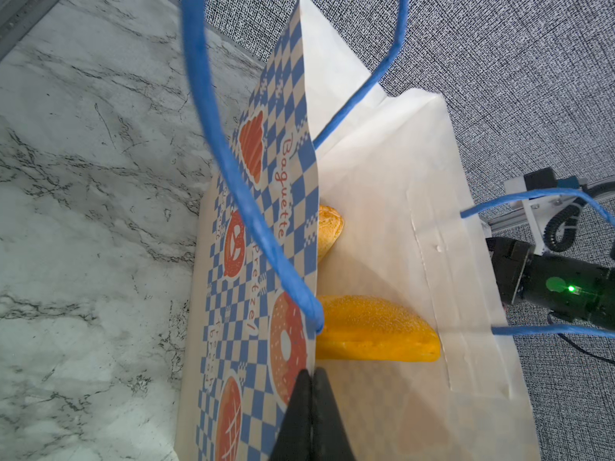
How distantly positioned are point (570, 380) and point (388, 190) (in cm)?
79.2

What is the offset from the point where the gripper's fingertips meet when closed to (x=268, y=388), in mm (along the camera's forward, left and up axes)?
(23, 17, -15)

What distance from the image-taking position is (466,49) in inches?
18.96

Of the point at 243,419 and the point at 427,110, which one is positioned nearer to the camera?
the point at 243,419

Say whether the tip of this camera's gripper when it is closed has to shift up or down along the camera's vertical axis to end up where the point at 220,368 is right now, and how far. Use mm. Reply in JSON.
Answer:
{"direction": "down", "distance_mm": 38}

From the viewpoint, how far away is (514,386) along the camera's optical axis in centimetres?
14.5

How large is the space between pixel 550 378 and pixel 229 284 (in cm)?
88.3

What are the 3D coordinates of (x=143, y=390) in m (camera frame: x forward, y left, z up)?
(0.263, 0.170, -0.155)

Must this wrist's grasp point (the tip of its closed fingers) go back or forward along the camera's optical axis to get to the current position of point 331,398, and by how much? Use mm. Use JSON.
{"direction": "back", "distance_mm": 17}

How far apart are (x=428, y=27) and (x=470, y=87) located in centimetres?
14.9

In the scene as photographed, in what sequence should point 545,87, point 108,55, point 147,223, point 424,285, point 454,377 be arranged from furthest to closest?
point 545,87 → point 108,55 → point 147,223 → point 424,285 → point 454,377

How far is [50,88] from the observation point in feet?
0.961

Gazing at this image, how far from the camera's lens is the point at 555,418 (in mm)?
626

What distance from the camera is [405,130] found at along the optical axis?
0.217 meters

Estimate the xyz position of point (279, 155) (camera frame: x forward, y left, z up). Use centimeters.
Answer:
(13.3, 1.4, 3.6)

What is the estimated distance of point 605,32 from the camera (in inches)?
16.81

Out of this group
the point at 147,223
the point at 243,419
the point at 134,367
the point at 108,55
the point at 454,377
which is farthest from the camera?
the point at 108,55

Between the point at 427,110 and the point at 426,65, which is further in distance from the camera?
the point at 426,65

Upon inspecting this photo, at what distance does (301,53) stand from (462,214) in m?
0.138

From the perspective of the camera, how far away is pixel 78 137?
294 millimetres

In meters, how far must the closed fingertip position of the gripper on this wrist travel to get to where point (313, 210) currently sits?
0.060

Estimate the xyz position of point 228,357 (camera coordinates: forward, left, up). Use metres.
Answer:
(0.167, 0.052, -0.078)

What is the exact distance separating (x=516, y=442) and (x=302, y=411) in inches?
5.65

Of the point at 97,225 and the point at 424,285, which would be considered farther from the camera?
the point at 97,225

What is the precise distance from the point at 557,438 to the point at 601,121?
0.686m

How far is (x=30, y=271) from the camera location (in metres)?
0.242

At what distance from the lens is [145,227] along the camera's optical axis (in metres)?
0.306
